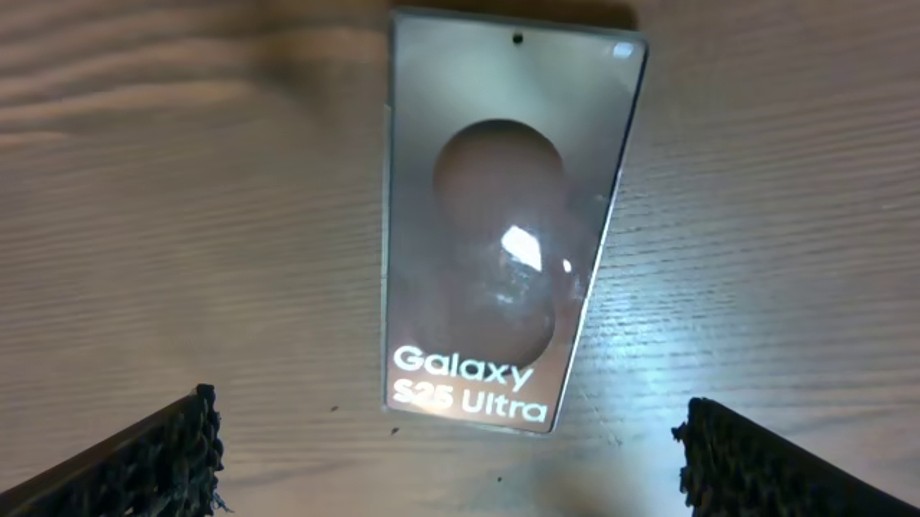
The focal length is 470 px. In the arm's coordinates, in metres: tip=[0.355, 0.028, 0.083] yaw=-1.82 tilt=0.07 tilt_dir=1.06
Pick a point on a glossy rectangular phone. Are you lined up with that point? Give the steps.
Glossy rectangular phone: pixel (515, 91)
Going straight down, the gripper lands at: (477, 253)
Offset right in the image ≈ 0.010 m
Offset up in the image ≈ 0.057 m
Image right, in the arm's axes = (cos(yaw), sin(yaw)) = (cos(-1.82), sin(-1.82)) = (-0.247, -0.969)
Image up, in the arm's axes = (-sin(yaw), cos(yaw)) = (0.969, -0.247)
Move = offset right · image right + offset up · image up = 0.010 · (-0.247, -0.969) + 0.057 · (0.969, -0.247) = (0.053, -0.024) m
Goal = tip + move = (0.355, 0.028) + (0.053, -0.024) = (0.408, 0.004) m
Distance to move = √(0.053² + (-0.024)²) = 0.058 m
Lined up (within 0.02 m)? 0.058 ≥ 0.02, so no
